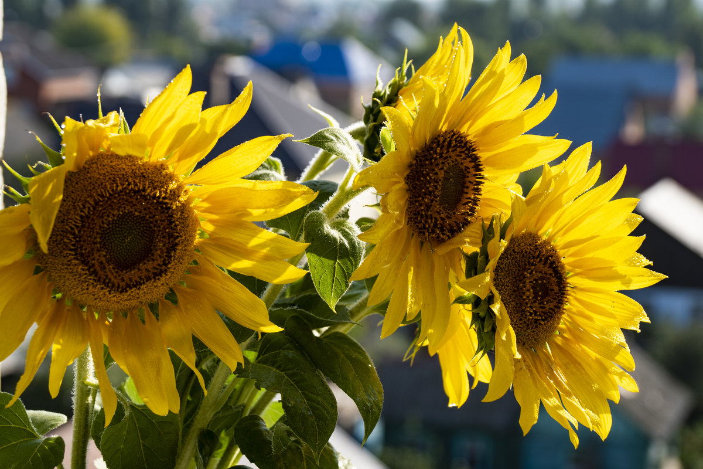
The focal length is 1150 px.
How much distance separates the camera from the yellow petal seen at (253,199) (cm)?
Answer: 67.7
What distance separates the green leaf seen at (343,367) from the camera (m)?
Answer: 0.720
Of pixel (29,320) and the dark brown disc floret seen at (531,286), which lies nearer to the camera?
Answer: pixel (29,320)
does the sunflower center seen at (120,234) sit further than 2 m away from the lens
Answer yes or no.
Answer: No.
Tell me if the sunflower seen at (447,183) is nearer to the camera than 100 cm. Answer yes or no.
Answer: Yes.
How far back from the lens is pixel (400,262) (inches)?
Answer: 28.6
